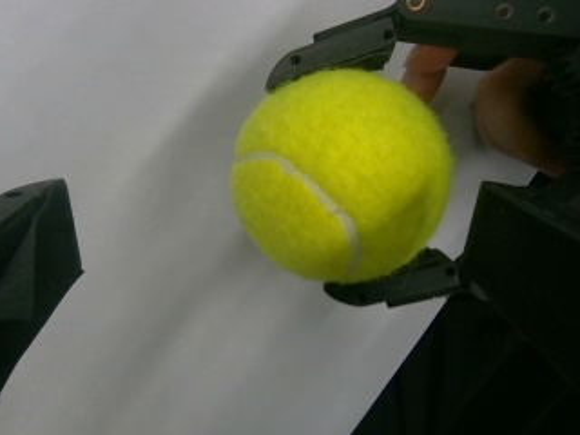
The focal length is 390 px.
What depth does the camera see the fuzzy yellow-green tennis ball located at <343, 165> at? 9.8 cm.
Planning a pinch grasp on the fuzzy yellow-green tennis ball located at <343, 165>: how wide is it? 6.1 cm.
